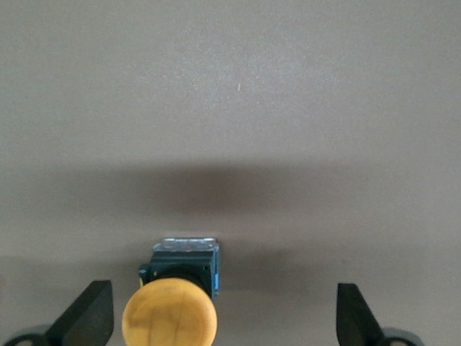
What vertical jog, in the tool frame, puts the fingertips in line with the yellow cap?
down: 0.006m
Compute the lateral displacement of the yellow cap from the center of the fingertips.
left: 0.024m
